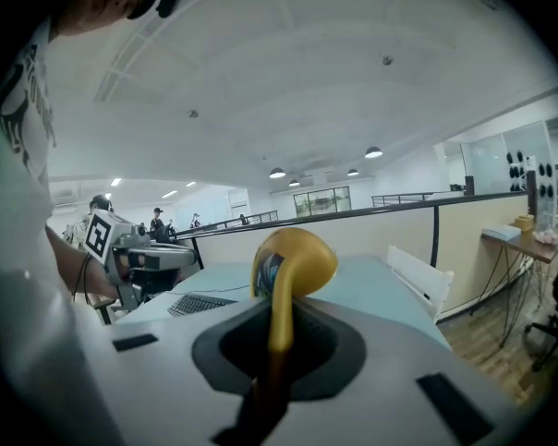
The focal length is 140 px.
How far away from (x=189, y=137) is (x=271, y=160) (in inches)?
120.32

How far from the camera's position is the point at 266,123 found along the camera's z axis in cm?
318.1

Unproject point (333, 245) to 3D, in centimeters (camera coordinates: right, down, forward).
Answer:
(33.3, 13.4, 79.8)

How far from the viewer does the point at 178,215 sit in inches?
234.36

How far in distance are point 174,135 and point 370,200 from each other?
761.8cm

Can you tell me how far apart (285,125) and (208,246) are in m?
3.800

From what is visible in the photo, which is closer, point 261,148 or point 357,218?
point 357,218

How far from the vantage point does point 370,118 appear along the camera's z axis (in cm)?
311.1

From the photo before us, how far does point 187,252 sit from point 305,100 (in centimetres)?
379.8

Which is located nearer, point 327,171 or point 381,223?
point 381,223

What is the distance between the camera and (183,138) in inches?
98.40

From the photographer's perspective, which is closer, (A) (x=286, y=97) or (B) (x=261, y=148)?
(A) (x=286, y=97)

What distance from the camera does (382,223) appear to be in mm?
701

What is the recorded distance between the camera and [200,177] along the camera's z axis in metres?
3.327

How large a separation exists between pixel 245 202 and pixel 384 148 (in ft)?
19.241

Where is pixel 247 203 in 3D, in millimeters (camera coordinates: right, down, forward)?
(-1330, -813, 5680)

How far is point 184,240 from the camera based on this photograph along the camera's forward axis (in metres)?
1.126

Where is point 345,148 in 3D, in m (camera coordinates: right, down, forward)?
(2.616, -3.001, 4.829)

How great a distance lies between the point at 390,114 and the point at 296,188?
482.6 cm

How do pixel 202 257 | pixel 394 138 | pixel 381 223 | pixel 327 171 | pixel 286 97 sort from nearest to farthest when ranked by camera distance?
1. pixel 381 223
2. pixel 202 257
3. pixel 286 97
4. pixel 394 138
5. pixel 327 171

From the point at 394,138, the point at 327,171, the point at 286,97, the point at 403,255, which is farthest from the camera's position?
the point at 327,171

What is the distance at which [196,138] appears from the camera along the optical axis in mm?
2791

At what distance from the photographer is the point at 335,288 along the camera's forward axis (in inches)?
20.10
